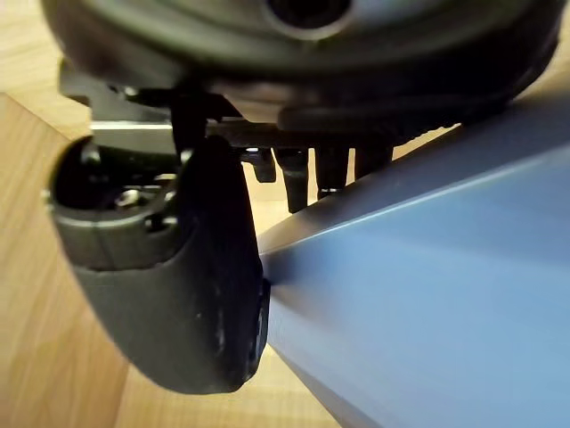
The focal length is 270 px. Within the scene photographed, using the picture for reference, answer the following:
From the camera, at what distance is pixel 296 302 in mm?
101

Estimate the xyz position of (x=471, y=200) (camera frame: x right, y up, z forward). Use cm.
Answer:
(2.8, 0.3, 4.0)

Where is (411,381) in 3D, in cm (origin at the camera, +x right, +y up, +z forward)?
(3.5, -4.6, 7.6)

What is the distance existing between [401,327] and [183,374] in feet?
0.190

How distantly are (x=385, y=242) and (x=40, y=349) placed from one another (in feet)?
1.223

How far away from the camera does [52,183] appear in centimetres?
4.5

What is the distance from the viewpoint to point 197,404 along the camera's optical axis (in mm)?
345

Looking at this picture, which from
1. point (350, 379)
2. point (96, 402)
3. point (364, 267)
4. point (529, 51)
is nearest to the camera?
point (529, 51)

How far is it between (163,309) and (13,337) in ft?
1.052

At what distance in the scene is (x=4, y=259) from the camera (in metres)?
0.245

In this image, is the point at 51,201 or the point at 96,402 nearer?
the point at 51,201

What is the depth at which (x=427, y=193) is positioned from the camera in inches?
1.81

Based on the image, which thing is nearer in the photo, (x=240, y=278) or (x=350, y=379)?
(x=240, y=278)

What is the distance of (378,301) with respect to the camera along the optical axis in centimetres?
6.8

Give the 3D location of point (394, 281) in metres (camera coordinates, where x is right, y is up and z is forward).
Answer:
(0.024, -0.014, 0.060)

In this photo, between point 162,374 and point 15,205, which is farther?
point 15,205

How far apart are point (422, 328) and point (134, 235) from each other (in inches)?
2.48

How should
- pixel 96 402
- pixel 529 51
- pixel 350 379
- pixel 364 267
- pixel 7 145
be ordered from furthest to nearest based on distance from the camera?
pixel 96 402, pixel 7 145, pixel 350 379, pixel 364 267, pixel 529 51

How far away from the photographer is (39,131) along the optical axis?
10.94 inches

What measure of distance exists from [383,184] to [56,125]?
373 millimetres

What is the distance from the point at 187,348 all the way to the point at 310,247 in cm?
4.0

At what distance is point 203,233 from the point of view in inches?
2.05

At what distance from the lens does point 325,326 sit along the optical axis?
9.5 cm
